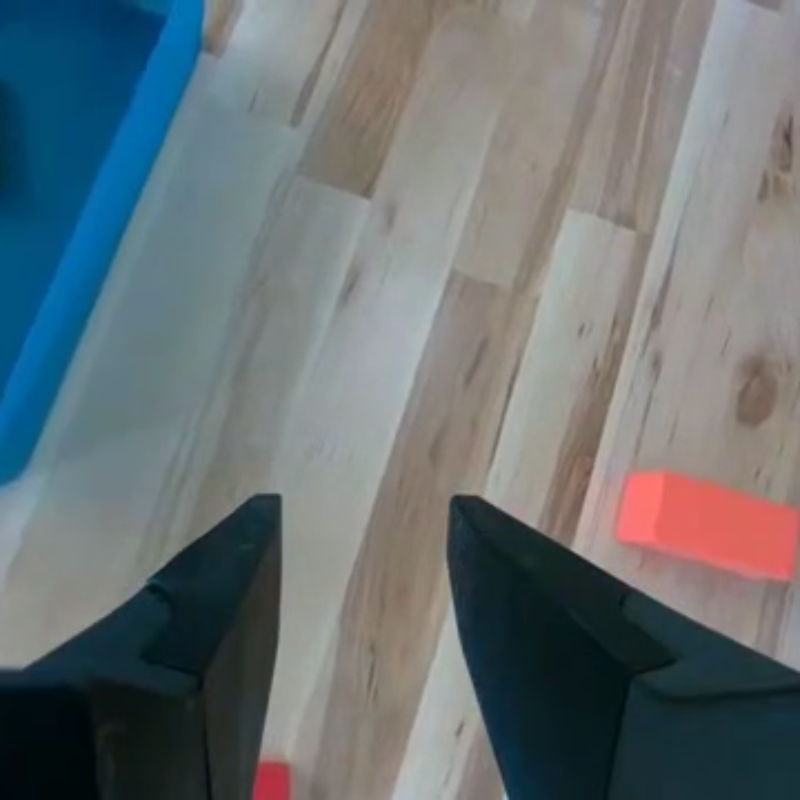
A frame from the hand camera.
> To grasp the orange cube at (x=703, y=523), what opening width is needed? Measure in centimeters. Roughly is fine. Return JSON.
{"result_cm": 3}
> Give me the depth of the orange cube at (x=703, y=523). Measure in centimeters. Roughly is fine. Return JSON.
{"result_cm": 29}
